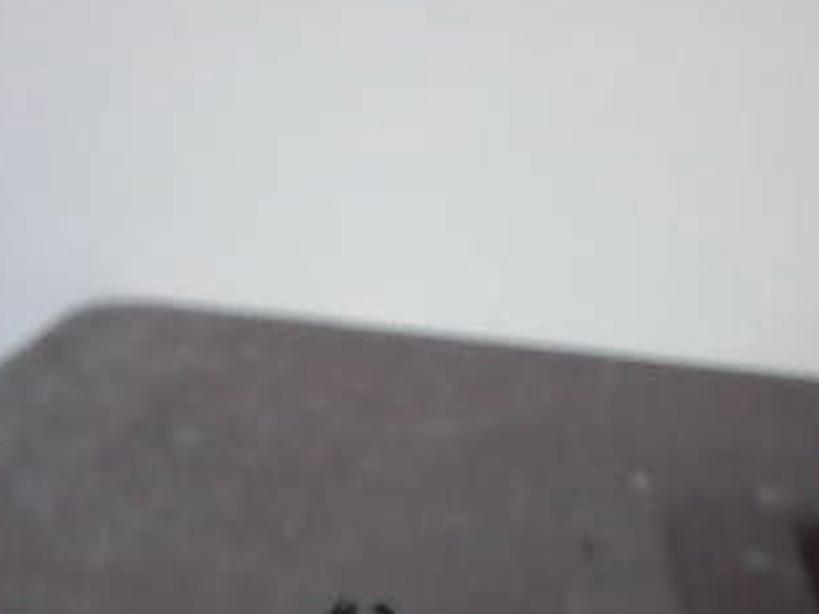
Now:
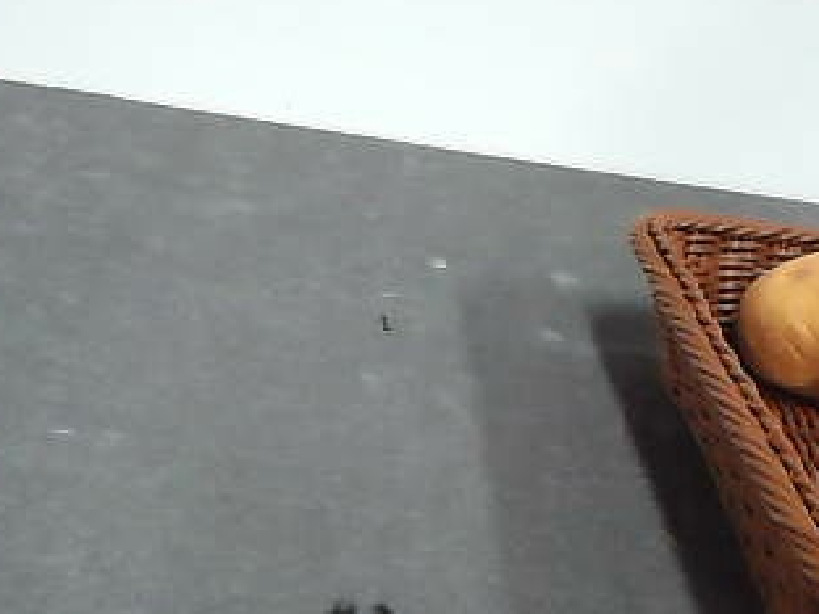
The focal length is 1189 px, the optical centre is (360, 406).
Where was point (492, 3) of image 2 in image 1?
[687, 226]
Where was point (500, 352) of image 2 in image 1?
[704, 578]
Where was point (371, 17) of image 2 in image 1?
[570, 243]
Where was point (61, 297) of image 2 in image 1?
[285, 526]
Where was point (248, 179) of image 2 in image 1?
[454, 400]
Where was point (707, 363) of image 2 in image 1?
out of view
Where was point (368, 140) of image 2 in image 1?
[569, 355]
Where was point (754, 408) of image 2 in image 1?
out of view
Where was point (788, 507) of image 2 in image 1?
out of view
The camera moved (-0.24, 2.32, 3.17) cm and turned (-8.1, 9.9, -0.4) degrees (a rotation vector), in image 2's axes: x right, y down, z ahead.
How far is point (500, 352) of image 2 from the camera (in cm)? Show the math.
Match in image 1: (704, 578)
Lens distortion: small
With the camera's turn undone = (704, 578) rotated by (8.1, -9.9, 0.4) degrees = (487, 407)
Shift in y = 407 - 352 = 55 px
Pixels from centre = 407 - 406 = 1 px
Depth = (focal length × move down - pixels from centre × move ahead) / shift = (1189 × 2.32 - 1 × 3.17) / 55 = (2758.48 - 3.17) / 55 = 2755.31 / 55 = 50.1 cm
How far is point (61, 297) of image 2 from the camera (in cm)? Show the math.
Match in image 1: (285, 526)
Lens distortion: small
With the camera's turn undone = (285, 526) rotated by (8.1, -9.9, 0.4) degrees = (75, 357)
Shift in y = 357 - 297 = 60 px
Pixels from centre = 357 - 406 = -49 px
Depth = (focal length × move down - pixels from centre × move ahead) / shift = (1189 × 2.32 - (-49) × 3.17) / 60 = (2758.48 - (-155.33)) / 60 = 2913.81 / 60 = 48.6 cm
